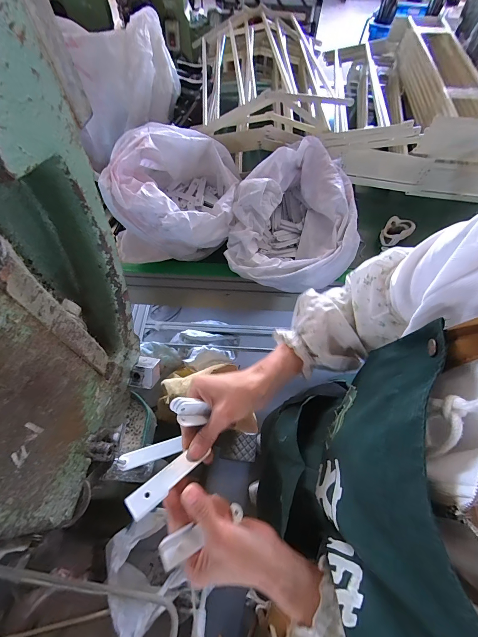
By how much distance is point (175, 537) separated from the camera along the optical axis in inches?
11.08

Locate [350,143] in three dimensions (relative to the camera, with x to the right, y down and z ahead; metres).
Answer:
(0.304, -0.475, 0.780)

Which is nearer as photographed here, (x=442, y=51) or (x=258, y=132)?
(x=258, y=132)

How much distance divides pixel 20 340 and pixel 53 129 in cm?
9.4

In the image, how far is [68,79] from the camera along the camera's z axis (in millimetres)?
132

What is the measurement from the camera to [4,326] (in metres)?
0.106

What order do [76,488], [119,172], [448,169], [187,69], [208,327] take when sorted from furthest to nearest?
[208,327]
[187,69]
[448,169]
[119,172]
[76,488]

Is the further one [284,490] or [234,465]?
[234,465]

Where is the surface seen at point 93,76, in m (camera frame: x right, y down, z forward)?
(-0.409, -0.680, 0.808)

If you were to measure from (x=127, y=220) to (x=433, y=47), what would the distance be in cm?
128.3

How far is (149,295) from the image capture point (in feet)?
2.851

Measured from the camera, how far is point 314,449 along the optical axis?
0.431 m

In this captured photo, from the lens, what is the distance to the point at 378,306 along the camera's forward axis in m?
0.336

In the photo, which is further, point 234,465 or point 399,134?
point 234,465

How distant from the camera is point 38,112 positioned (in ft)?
0.388

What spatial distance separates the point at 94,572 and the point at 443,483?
1438 mm

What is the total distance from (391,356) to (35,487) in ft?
0.860

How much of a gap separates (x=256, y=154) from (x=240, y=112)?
15.5 centimetres

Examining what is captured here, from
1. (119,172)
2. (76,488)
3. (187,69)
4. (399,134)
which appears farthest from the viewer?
(187,69)

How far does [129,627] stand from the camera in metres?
0.771

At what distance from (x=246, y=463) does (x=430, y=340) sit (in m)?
1.172

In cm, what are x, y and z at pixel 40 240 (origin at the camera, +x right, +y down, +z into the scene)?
(-11.3, -4.5, 16.4)

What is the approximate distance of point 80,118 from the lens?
0.466ft
